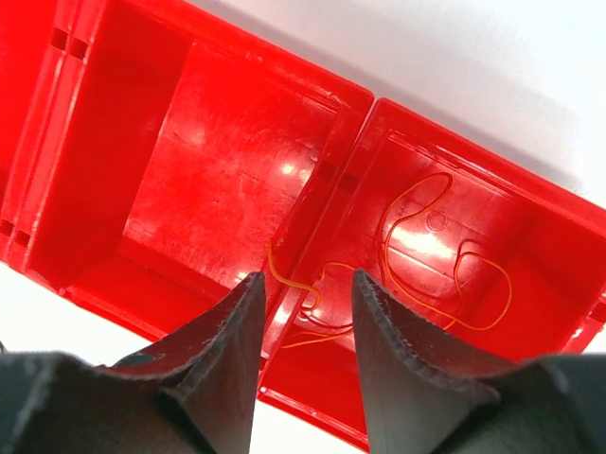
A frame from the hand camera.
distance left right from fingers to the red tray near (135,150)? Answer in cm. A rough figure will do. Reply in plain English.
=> The arm's lateral step to align the jaws with the red tray near (135,150) is 10 cm to the left.
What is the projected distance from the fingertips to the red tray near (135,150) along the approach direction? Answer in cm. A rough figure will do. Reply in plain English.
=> To be level with the red tray near (135,150), the gripper must still advance 10 cm.
